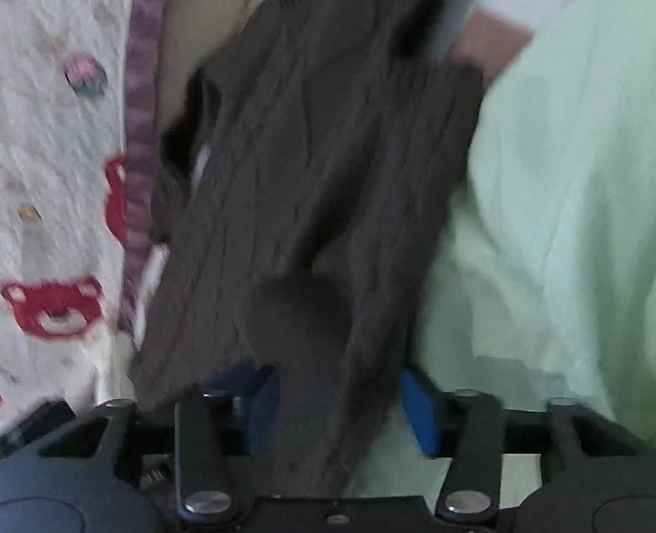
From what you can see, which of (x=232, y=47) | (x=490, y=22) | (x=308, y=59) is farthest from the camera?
(x=232, y=47)

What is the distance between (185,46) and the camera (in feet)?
1.916

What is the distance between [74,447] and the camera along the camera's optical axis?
75 mm

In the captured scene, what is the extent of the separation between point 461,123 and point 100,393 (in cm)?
86.9

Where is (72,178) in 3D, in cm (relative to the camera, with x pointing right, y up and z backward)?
(-44.1, 15.4, -66.4)

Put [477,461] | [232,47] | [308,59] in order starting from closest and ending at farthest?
1. [477,461]
2. [308,59]
3. [232,47]

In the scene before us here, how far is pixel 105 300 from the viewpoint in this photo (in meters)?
0.881

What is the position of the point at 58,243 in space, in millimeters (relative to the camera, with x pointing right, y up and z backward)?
(-524, 48, -747)

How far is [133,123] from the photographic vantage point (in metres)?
0.633

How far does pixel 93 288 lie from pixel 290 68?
707 millimetres

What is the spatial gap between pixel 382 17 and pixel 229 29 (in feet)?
1.393

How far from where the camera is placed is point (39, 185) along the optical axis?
25.62 inches

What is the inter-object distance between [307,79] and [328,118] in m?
0.044

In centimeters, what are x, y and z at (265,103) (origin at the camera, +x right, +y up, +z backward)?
(-6.0, 15.4, -39.9)

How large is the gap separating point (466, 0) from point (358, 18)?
3.10 inches

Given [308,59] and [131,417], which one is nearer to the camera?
[131,417]

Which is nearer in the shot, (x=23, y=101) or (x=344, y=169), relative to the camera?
(x=344, y=169)

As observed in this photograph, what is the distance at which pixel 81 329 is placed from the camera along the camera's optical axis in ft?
3.038

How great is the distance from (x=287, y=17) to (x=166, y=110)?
33.8 centimetres

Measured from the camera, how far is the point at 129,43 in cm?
53.3

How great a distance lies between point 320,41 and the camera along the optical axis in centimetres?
30.2

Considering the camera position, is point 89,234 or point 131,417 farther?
point 89,234

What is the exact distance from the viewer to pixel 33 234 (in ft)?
2.336
